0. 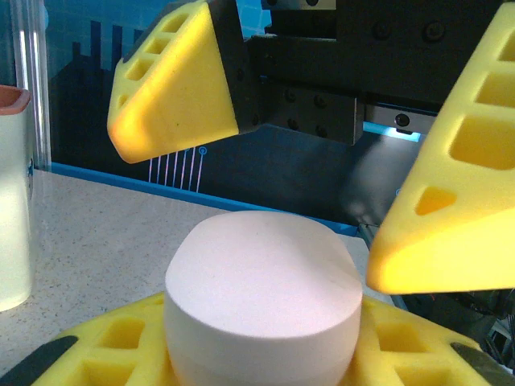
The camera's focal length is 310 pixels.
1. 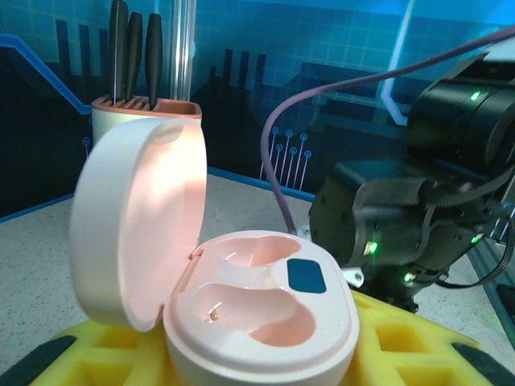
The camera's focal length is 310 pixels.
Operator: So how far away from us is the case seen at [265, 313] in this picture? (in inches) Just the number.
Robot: 2.4
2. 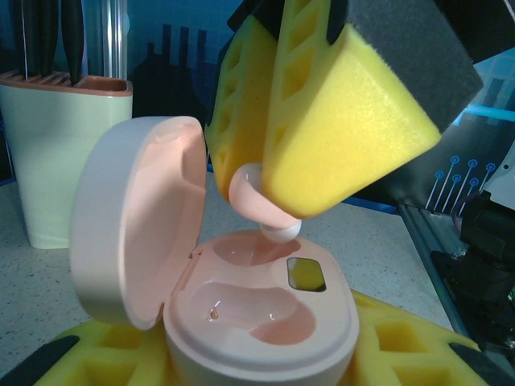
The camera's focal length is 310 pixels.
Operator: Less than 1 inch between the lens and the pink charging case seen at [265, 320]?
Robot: Nope.
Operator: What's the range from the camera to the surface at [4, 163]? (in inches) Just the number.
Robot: 21.8
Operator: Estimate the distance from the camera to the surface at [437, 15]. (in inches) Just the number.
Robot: 2.9
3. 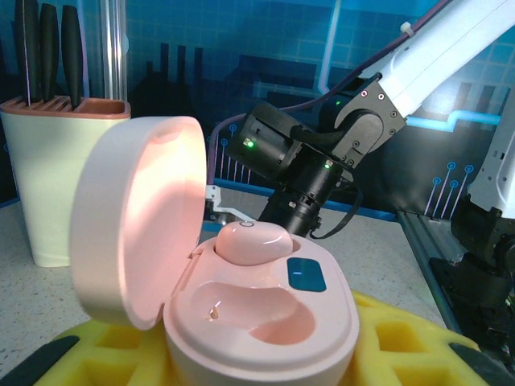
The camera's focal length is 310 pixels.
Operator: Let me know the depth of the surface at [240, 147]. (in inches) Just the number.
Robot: 12.4
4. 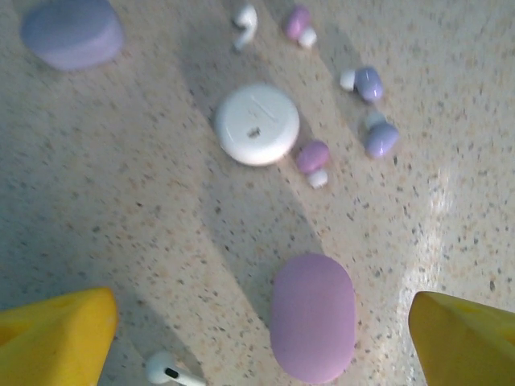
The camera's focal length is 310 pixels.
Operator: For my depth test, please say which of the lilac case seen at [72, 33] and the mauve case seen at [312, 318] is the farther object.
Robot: lilac case
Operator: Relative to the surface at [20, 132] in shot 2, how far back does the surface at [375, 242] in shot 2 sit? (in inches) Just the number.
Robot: 8.6
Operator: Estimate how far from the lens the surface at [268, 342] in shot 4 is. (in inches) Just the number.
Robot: 6.7
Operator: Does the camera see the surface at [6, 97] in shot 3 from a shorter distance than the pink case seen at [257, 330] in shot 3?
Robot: Nope.
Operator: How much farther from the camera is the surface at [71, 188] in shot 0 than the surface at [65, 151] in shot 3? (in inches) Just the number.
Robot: 9.4
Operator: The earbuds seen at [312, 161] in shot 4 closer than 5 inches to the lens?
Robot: Nope.
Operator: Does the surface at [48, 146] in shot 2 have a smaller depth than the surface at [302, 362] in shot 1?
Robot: Nope.
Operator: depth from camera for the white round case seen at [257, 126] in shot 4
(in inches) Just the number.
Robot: 6.9
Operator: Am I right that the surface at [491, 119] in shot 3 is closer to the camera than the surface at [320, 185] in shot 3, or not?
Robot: Nope.
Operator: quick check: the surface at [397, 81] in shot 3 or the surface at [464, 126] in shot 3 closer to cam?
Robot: surface at [397, 81] in shot 3
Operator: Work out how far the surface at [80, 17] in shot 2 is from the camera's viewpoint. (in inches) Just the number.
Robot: 14.5
